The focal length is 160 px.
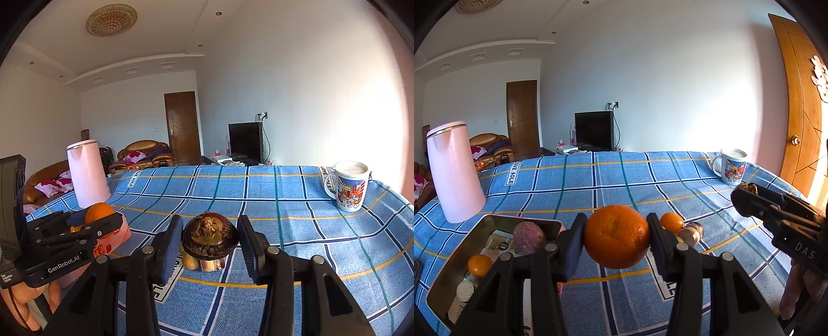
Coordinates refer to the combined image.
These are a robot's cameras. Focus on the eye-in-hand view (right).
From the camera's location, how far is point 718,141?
1.028 m

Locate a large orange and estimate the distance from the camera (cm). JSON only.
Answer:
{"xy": [616, 236], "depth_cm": 9.0}

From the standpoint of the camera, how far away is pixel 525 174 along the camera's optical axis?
381mm

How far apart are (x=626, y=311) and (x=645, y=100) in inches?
62.54

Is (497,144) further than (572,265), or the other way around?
(497,144)

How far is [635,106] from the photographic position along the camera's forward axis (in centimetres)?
151.2

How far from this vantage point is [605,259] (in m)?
0.089

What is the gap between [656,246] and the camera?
0.086 m

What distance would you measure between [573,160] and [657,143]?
118.6 cm

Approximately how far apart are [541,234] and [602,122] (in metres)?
1.647

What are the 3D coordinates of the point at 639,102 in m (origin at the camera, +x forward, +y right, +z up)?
(1.462, 0.236, 0.750)

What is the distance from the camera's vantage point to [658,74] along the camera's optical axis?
120.1cm

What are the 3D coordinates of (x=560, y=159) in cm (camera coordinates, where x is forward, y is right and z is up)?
(42.4, -15.7, 5.0)

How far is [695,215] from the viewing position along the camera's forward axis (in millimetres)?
276

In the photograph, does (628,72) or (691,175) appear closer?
(691,175)

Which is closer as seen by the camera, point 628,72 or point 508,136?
point 628,72

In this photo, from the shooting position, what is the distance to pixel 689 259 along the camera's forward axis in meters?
0.064

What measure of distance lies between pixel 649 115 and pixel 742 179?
1196 millimetres
